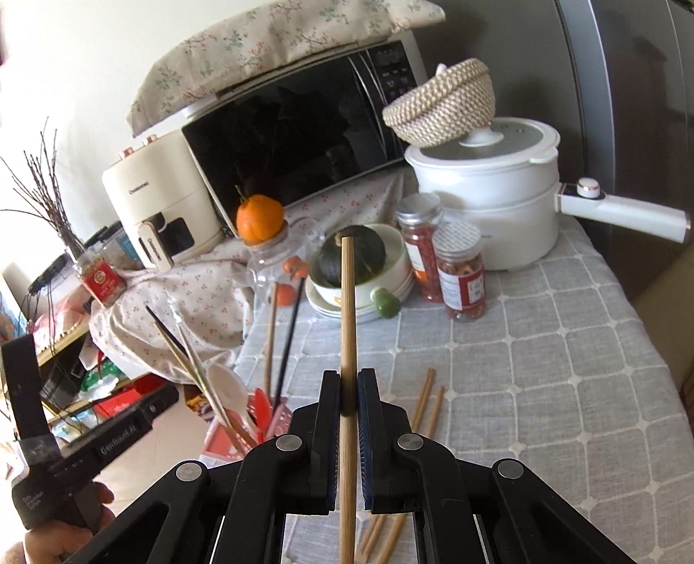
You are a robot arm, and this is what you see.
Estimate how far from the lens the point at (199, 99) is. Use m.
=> 0.429 meters
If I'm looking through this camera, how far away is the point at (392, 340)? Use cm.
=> 42.8 centimeters
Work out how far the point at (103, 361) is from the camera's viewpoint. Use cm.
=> 74.4 centimeters
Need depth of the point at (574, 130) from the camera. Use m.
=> 0.406 meters
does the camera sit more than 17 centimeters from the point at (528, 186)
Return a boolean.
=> true
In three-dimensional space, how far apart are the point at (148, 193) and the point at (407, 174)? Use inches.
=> 22.2 inches
